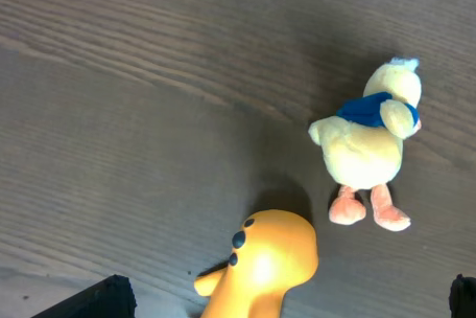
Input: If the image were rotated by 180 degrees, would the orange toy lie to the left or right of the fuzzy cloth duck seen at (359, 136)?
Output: right
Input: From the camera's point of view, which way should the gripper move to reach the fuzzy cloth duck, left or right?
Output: right
